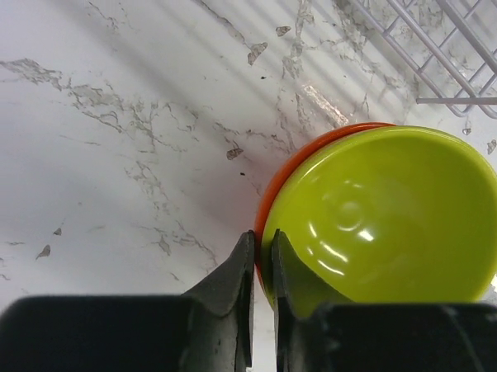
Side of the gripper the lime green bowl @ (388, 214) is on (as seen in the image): right
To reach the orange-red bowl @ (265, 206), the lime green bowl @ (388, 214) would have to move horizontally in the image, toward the left.
